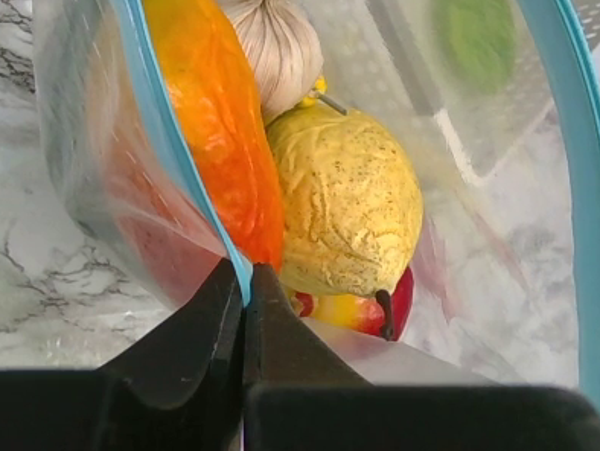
Operator: does the spot at [35, 90] sit further than 600 mm away from the lens
Robot: no
Operator: Estimate depth: the spot at [192, 34]. In mm, please.
Robot: 149 mm
Operator: Depth comparison between the spot at [188, 323] and the spot at [498, 252]: which is farther?
Robot: the spot at [498, 252]
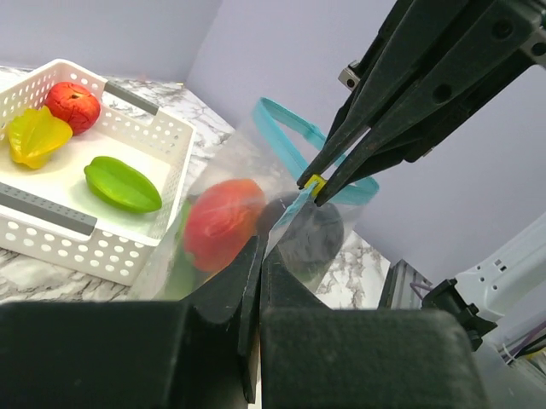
Operator: does the spot at [112, 147] sit further than 700 mm away from the lens
Robot: no
Operator: Estimate depth: the spot at [511, 224]. In mm, please.
Robot: 695 mm
Operator: Depth comparison between the spot at [48, 281] and the spot at [176, 19]: which is farther?
Robot: the spot at [176, 19]
